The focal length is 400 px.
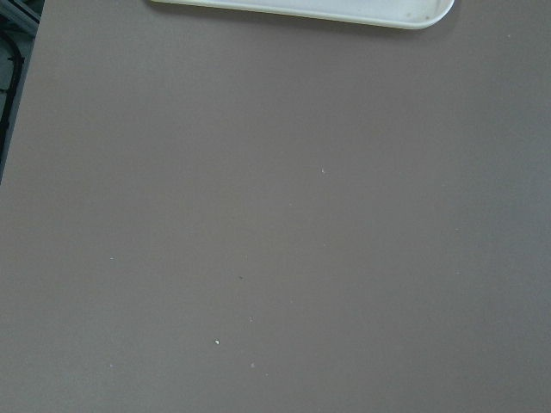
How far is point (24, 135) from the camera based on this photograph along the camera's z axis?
15.50 inches

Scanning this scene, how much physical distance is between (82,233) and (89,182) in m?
0.049

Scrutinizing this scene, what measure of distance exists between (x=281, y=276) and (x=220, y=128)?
14.8 cm

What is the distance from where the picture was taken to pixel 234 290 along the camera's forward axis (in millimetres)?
361

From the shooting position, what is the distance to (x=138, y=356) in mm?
365

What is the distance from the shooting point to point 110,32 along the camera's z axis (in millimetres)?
393

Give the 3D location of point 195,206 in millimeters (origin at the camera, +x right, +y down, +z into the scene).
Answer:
(-75, -2, 371)

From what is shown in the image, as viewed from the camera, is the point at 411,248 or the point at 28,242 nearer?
the point at 411,248

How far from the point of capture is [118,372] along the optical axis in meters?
0.366

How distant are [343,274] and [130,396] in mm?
222

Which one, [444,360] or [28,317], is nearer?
[444,360]

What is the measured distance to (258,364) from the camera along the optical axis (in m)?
0.354

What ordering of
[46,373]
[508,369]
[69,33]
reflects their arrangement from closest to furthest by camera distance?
1. [508,369]
2. [46,373]
3. [69,33]

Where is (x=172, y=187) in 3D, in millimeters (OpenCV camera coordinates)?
(-97, -20, 375)

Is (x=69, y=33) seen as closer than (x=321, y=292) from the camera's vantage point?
No

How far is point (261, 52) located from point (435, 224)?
0.223 meters

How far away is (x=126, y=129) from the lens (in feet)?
1.258

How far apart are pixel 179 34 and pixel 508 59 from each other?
0.993 ft

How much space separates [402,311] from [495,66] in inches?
9.11

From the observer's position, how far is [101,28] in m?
0.395

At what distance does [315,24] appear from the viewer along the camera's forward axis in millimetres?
373

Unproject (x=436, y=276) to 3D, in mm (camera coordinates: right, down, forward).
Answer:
(138, 58, 345)

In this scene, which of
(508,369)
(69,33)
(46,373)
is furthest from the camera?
(69,33)
